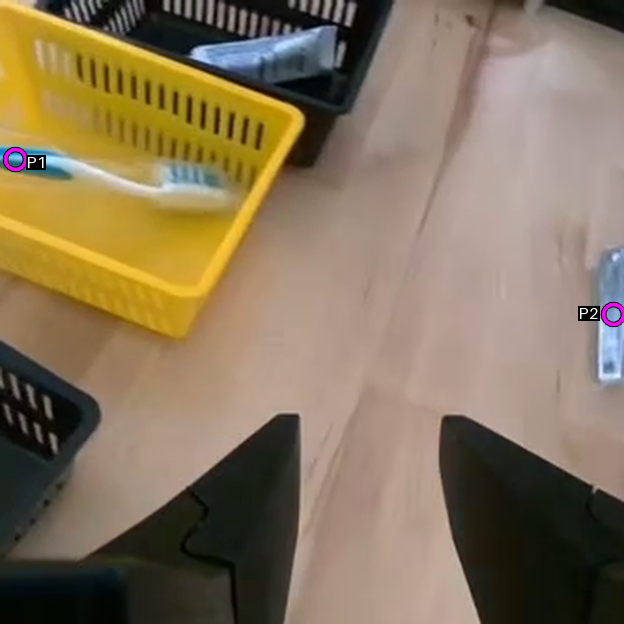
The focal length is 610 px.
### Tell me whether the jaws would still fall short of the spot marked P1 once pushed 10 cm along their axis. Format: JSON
{"estimate": true}

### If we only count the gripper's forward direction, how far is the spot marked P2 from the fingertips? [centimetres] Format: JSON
{"estimate_cm": 19}

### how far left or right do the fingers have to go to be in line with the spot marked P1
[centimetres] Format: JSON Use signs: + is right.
{"right_cm": -13}

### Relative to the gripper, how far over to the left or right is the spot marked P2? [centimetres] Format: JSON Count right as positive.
{"right_cm": 14}

